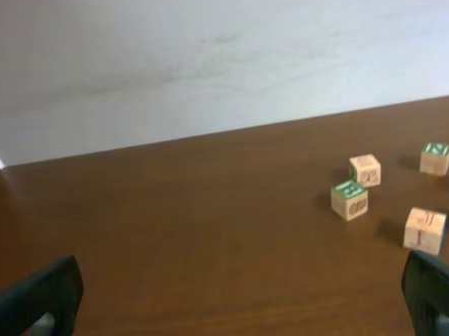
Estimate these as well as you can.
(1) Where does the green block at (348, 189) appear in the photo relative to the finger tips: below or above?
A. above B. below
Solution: A. above
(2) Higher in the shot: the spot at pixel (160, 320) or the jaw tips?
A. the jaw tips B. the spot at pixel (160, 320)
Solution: A. the jaw tips
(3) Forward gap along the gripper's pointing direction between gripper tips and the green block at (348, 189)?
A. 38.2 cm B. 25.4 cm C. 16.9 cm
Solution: B. 25.4 cm
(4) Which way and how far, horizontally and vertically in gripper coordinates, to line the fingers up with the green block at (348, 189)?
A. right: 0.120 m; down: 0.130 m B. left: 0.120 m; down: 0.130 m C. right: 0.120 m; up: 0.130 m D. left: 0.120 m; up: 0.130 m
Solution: A. right: 0.120 m; down: 0.130 m
